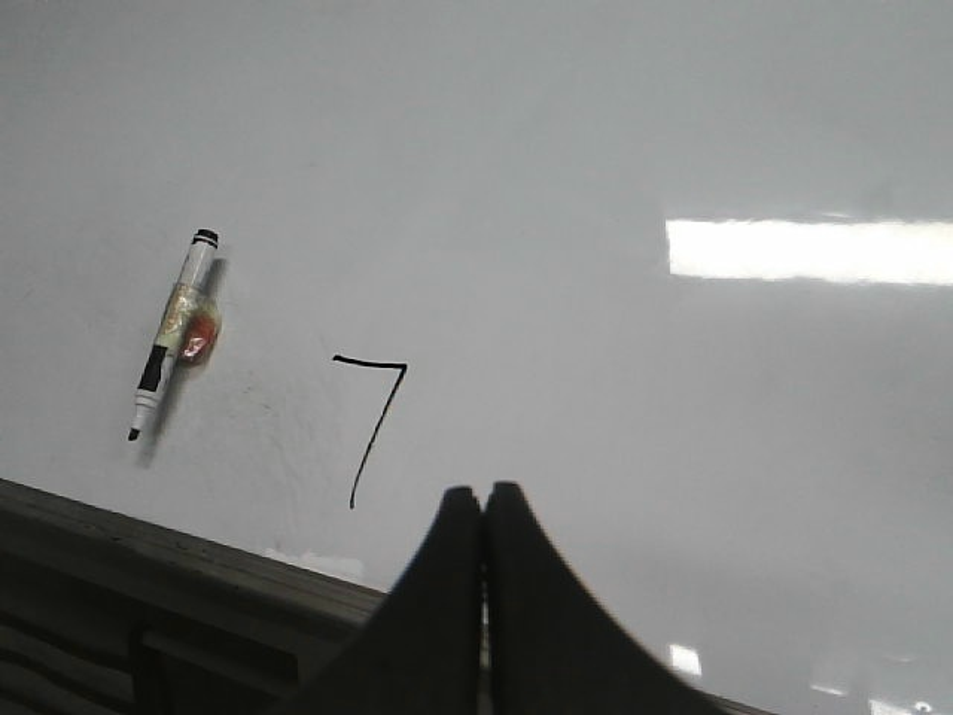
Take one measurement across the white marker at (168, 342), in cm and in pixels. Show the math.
Physical size ≈ 13.8 cm
Opposite edges: (130, 440), (212, 232)
Size in pixels = √((212 − 130)² + (440 − 232)²) = 224 px
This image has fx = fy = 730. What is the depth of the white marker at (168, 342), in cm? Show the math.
Distance = focal length × physical size ÷ size in pixels = 730 × 13.8 ÷ 224 = 45.0 cm
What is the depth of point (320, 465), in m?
0.404
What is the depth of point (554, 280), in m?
0.393
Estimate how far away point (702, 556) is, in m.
0.319
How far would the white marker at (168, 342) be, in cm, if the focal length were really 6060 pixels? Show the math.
Distance = focal length × physical size ÷ size in pixels = 6060 × 13.8 ÷ 224 = 373.3 cm
